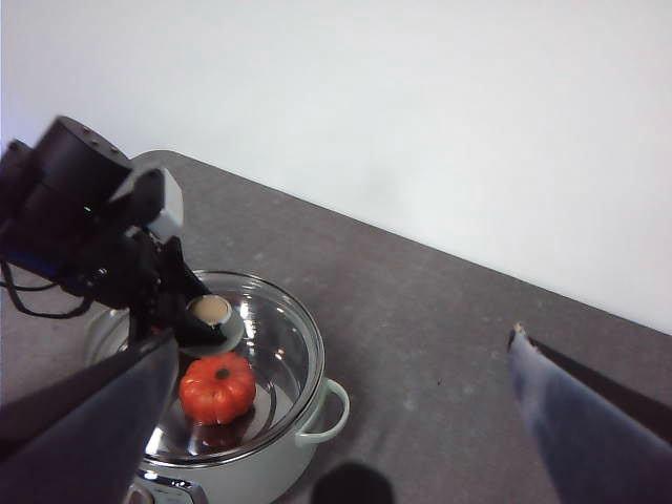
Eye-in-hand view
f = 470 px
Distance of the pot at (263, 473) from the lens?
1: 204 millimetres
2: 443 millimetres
2: 443 millimetres
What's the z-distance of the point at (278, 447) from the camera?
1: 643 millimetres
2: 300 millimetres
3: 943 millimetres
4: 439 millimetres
4: 439 millimetres
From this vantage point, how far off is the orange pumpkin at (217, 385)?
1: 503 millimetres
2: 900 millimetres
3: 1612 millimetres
1: 503 millimetres
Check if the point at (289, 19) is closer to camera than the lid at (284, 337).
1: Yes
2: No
2: No
